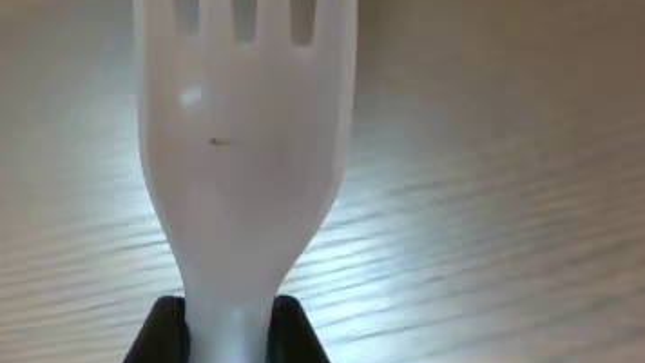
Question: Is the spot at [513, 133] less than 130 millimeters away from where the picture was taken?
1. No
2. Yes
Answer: 1.

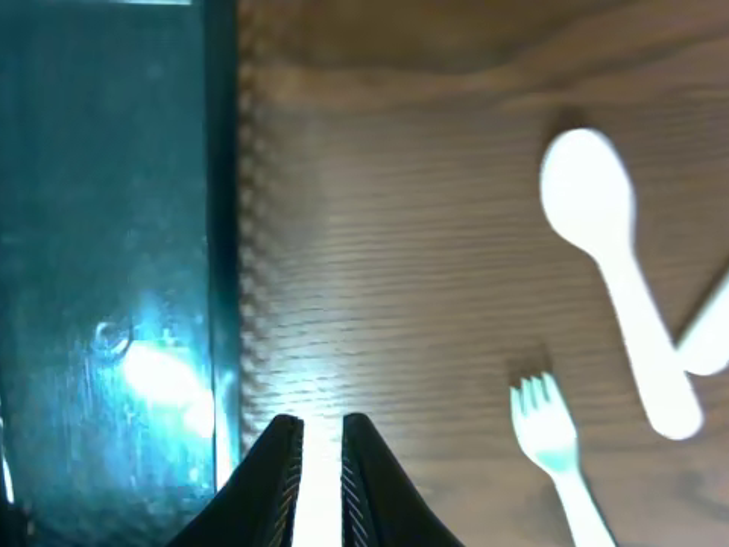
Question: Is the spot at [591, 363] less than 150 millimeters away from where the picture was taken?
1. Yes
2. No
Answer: 2.

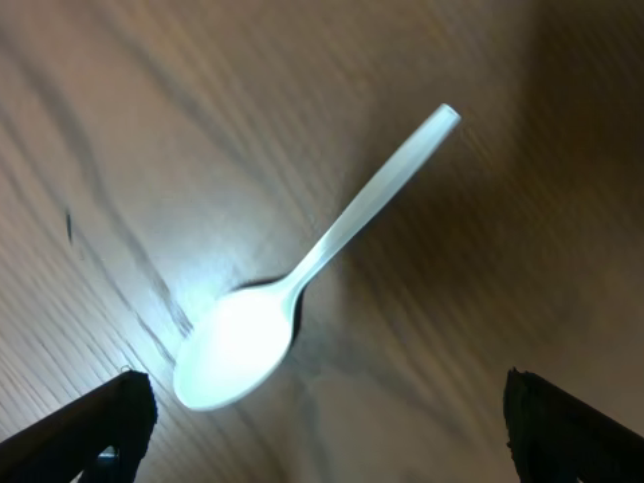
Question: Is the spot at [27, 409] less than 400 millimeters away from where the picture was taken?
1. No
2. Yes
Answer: 2.

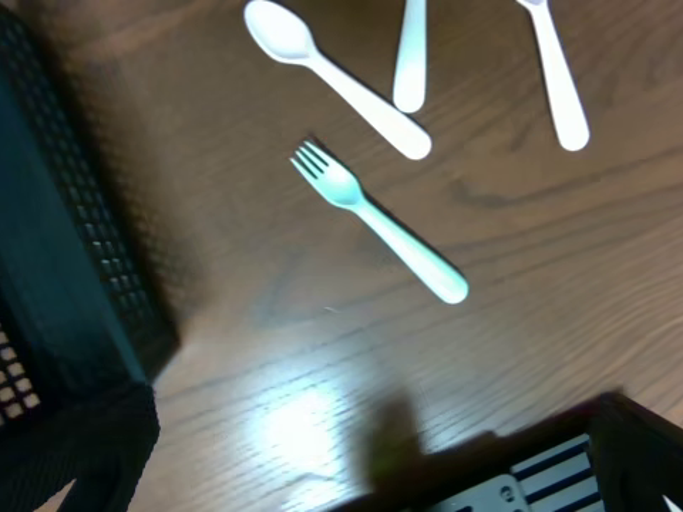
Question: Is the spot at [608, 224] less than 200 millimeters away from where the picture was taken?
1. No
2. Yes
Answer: 1.

